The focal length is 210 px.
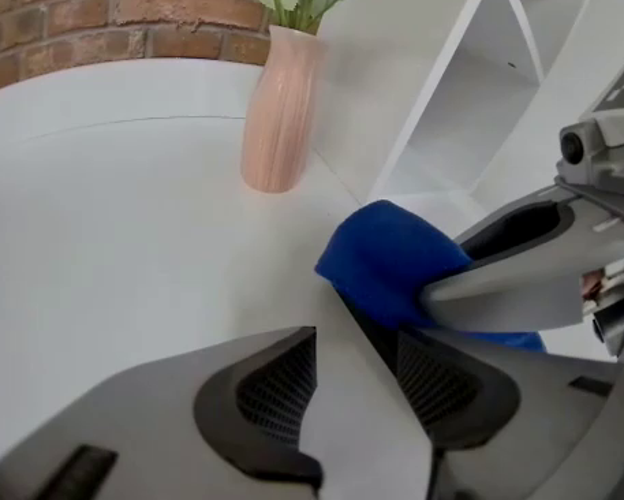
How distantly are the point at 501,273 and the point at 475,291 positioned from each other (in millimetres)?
12

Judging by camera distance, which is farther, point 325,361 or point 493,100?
point 493,100

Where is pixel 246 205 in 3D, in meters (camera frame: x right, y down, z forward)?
(-0.055, -0.035, 0.167)

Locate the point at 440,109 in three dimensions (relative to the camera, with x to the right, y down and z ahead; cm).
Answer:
(25.0, -28.2, 30.2)

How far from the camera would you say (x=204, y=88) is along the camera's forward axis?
9.07 inches

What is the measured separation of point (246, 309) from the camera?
0.383 feet

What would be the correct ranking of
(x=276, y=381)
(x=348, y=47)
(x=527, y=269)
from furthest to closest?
(x=348, y=47)
(x=276, y=381)
(x=527, y=269)

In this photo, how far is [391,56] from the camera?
12.4cm

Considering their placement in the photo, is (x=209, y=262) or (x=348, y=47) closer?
(x=209, y=262)

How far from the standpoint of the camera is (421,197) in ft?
0.801

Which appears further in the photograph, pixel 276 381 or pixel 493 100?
pixel 493 100

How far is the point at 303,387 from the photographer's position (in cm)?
10.5

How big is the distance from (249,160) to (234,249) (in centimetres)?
7.8

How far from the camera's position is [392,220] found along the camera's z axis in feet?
0.330

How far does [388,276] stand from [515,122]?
0.376 metres

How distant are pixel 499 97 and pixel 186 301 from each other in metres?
0.482

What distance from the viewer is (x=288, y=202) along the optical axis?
181 millimetres

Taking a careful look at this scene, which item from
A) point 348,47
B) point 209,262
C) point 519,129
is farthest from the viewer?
point 519,129

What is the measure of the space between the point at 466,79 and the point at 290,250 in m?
0.437

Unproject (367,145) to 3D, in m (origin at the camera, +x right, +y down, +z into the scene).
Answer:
(0.051, -0.101, 0.176)

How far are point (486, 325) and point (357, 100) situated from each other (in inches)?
8.56

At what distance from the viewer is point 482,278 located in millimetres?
64

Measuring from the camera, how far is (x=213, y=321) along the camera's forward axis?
108 millimetres
